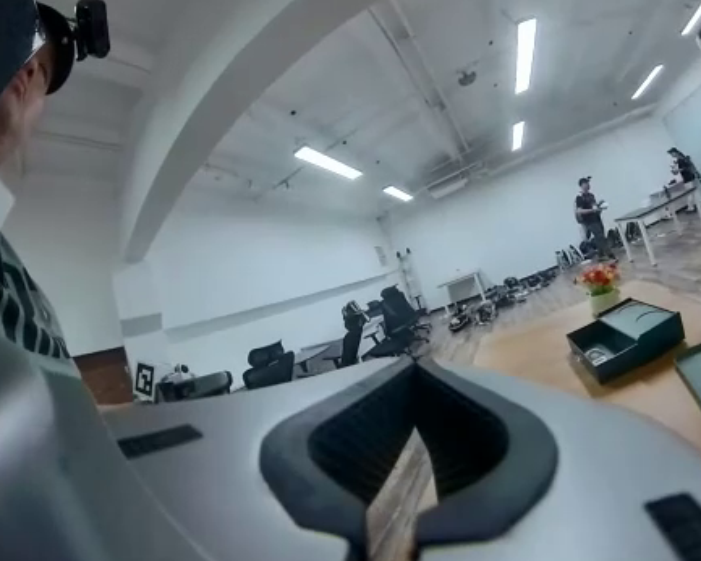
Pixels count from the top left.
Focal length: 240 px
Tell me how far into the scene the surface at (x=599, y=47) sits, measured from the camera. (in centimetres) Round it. About 153 centimetres from the camera.
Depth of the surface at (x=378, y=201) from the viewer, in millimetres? 5803 millimetres, roughly.
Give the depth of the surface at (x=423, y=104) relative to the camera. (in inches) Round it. 113 inches.
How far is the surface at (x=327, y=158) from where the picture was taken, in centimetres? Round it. Looks like 276 centimetres.
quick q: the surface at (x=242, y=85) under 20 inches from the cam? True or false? false
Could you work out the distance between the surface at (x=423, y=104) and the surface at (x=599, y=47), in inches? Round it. Just about 139 inches.
